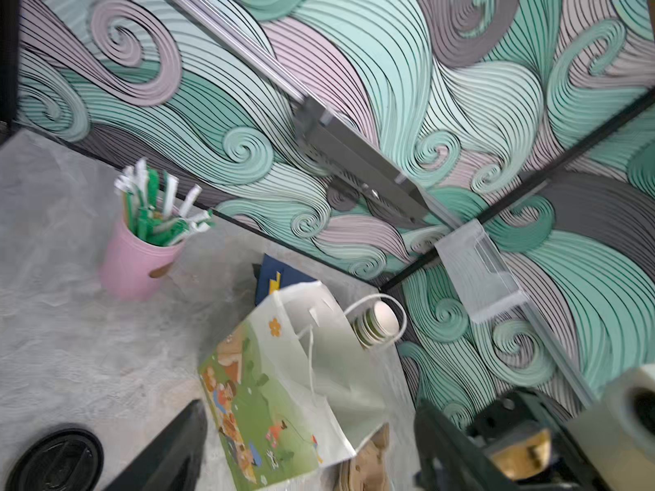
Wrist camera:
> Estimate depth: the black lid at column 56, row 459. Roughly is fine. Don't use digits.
thirty centimetres
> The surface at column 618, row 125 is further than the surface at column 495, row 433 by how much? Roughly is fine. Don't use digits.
sixty-one centimetres
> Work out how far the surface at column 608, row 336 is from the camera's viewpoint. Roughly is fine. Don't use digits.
sixty-eight centimetres
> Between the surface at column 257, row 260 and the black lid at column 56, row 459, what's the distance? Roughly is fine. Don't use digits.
fifty-two centimetres
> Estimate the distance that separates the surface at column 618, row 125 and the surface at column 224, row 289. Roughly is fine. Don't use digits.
one hundred ten centimetres
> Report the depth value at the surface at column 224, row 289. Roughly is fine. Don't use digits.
sixty-four centimetres
